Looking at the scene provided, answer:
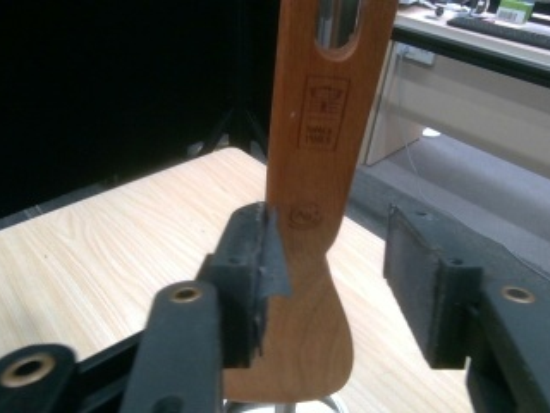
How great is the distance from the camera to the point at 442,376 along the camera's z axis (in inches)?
16.20

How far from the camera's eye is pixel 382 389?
0.397 m

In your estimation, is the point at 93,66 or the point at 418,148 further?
the point at 418,148

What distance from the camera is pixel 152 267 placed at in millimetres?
512

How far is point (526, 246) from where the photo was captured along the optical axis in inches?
55.48

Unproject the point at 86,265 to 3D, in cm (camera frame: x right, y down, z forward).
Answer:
(-25.1, 7.9, 51.1)

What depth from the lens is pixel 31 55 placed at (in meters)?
0.756

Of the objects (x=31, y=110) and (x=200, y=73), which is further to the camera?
(x=200, y=73)

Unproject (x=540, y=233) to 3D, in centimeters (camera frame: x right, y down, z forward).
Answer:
(109.4, 11.0, 147.7)

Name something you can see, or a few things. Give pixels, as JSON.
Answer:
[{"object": "handle", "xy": [323, 121]}]

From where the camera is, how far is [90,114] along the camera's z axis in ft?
2.968

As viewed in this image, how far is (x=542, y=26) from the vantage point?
1.319 meters

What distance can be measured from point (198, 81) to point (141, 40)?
26.3 cm

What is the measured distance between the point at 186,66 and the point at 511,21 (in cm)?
119.6

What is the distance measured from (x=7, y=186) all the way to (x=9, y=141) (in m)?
0.097

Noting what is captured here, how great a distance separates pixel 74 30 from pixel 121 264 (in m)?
0.575

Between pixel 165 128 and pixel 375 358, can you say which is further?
pixel 165 128

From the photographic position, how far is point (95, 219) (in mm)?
579
